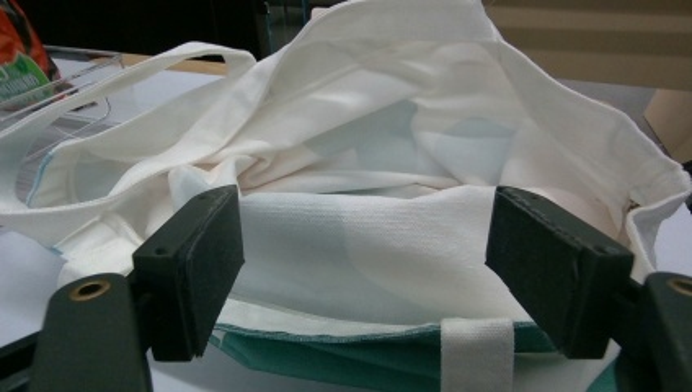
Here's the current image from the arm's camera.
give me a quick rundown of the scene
An open white fabric tote bag with some green on its front sits on a light surface, with two dark gripper jaws in front of it. At the upper left there's part of an orange and green package near something clear and plastic-looking. The background is mostly dark, with a brownish area at the upper right.
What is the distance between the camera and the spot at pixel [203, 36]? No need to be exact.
I'd estimate 1372 mm.
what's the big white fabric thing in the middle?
It's an open tote bag with handle straps.
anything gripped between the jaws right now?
No, the jaws are apart and not gripping anything.
